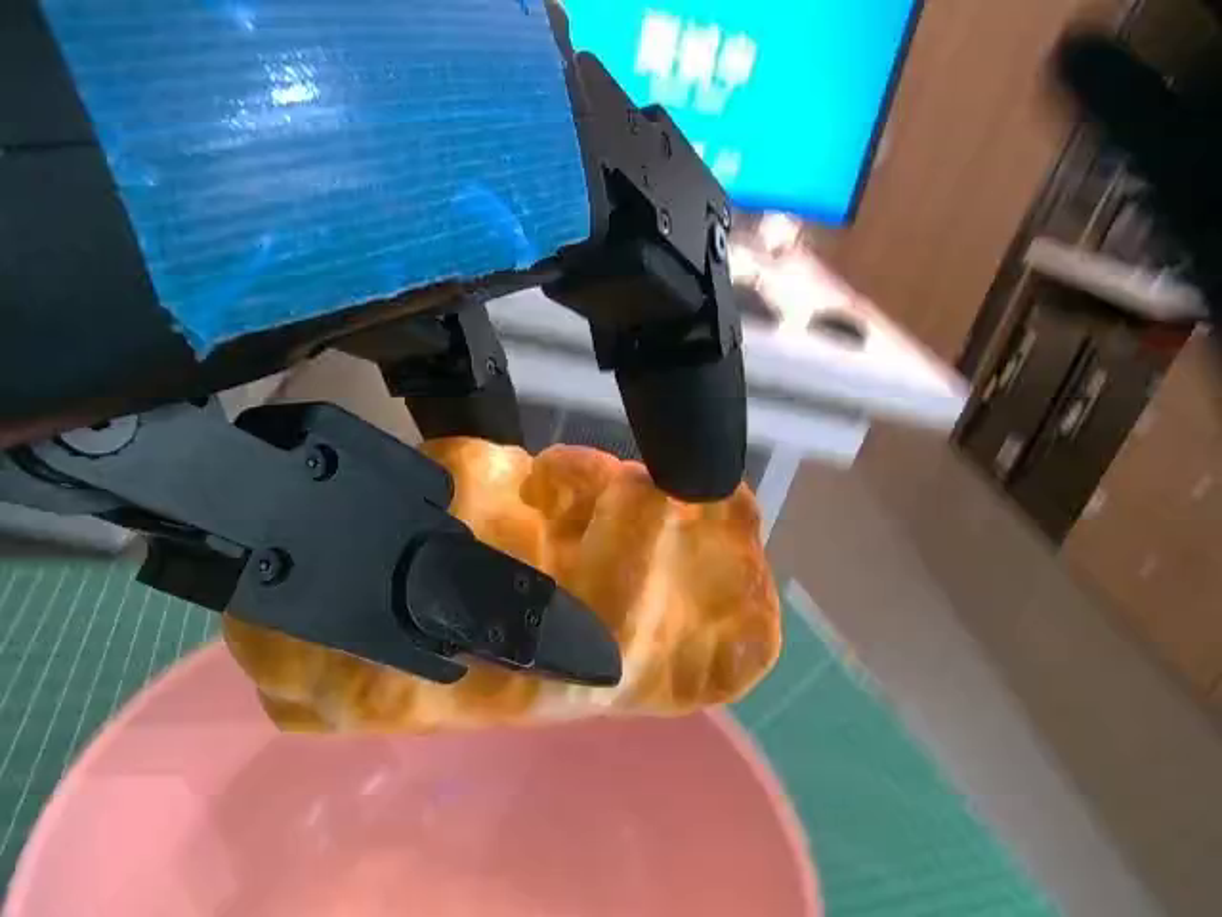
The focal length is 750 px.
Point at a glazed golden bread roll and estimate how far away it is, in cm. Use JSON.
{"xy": [673, 574], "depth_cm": 15.0}
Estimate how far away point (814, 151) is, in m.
1.006
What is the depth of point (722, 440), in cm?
14.8
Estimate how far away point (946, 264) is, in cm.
284.6
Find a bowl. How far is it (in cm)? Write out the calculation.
Position in the image: (197, 810)
Opposite edges: (63, 780), (774, 780)
Apparent size = 774 - 63 = 711 px
True size ~ 19.2 cm
Distance = focal length * true size / apparent size = 750 * 19.2 / 711 = 20.3 cm
